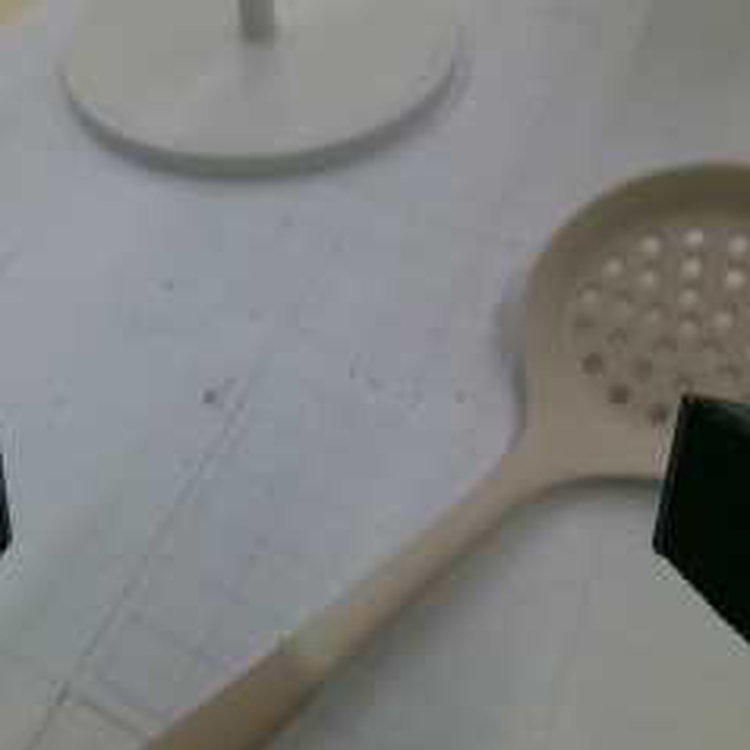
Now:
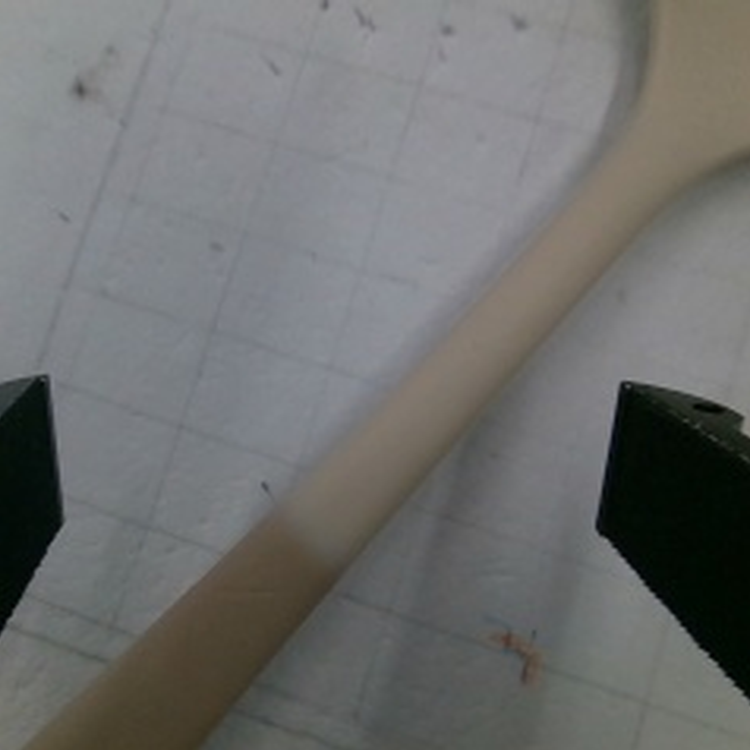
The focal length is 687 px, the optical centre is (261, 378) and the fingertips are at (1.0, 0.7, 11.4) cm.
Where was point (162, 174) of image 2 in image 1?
[247, 448]
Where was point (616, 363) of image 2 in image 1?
[507, 594]
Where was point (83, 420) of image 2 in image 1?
[174, 582]
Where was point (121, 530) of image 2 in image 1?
[184, 656]
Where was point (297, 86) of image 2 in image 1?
[331, 413]
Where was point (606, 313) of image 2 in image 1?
[502, 563]
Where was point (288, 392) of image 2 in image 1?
[302, 583]
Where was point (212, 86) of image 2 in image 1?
[284, 406]
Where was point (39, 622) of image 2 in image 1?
[117, 710]
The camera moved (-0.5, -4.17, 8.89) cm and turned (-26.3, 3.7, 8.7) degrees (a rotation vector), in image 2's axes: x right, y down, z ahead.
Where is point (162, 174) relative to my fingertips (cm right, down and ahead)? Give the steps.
Match in image 1: (247, 448)
Lens distortion: small
Corrected for the turn = (247, 448) rotated by (26.3, -3.7, -8.7) degrees = (186, 127)
Disparity in y = 127 − 174 = -47 px
Pixels from centre = 127 − 378 = -251 px
Depth = (focal length × move down − pixels from centre × move ahead) ÷ disparity = (687 × (-4.17) − (-251) × 8.89) ÷ (-47) = (-2864.79 − (-2231.39)) ÷ (-47) = -633.4 ÷ (-47) = 13.5 cm
Right of the camera = (x − centre x) × depth ÷ focal length = (162 − 261) × 13.5 ÷ 687 = -1.9 cm
Down from the camera = (y − centre y) × depth ÷ focal length = (174 − 378) × 13.5 ÷ 687 = -4.0 cm
Offset = (right, down, depth) − fingertips = (-1.9, -4.0, 13.5) − (1.0, 0.7, 11.4) = (-2.9, -4.7, 2.1) cm
Between the fingers? no
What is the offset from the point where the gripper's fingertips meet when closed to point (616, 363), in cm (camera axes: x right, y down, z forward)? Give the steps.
Match in image 1: (507, 594)
Lens distortion: small
Corrected for the turn = (507, 594) rotated by (26.3, -3.7, -8.7) degrees = (457, 236)
Disparity in x = 457 − 616 = -159 px
Pixels from centre = 457 − 261 = 196 px
Depth = (focal length × move right − pixels from centre × move ahead) ÷ disparity = (687 × (-0.5) − 196 × 8.89) ÷ (-159) = (-343.5 − 1742.44) ÷ (-159) = -2085.94 ÷ (-159) = 13.1 cm
Right of the camera = (x − centre x) × depth ÷ focal length = (616 − 261) × 13.1 ÷ 687 = 6.8 cm
Down from the camera = (y − centre y) × depth ÷ focal length = (363 − 378) × 13.1 ÷ 687 = -0.3 cm
Offset = (right, down, depth) − fingertips = (6.8, -0.3, 13.1) − (1.0, 0.7, 11.4) = (5.8, -1.0, 1.7) cm
Between the fingers? no
